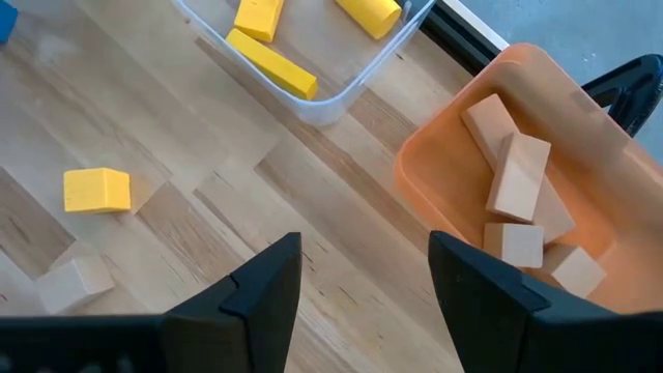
viewer distance to the orange bin at (440,155)	28.0 cm
required lateral move for the orange bin at (440,155)	right
